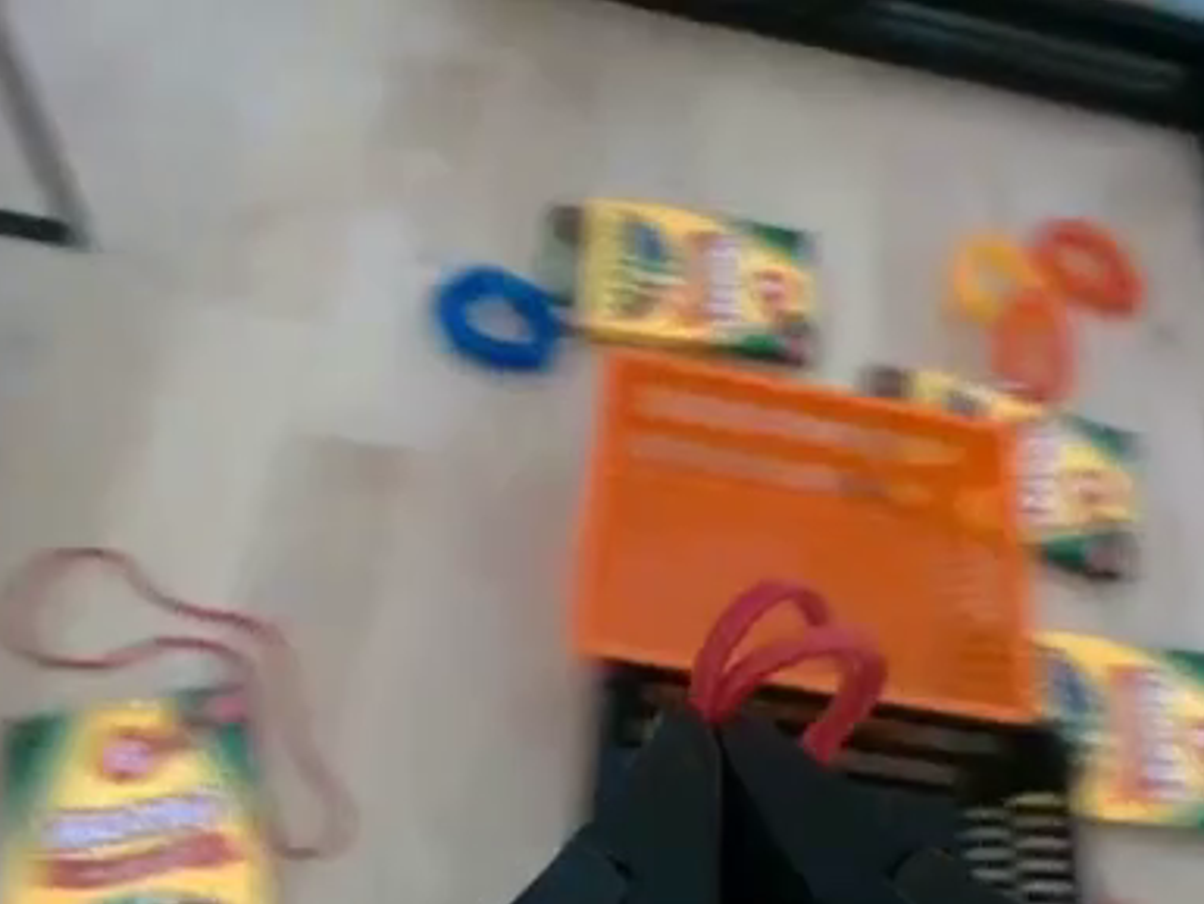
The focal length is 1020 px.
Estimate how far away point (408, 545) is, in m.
0.373
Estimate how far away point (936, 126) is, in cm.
52.2
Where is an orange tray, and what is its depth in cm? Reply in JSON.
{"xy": [767, 480], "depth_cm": 39.8}
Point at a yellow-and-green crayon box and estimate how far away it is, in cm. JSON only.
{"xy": [1149, 705], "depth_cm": 38.0}
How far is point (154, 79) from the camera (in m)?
0.448
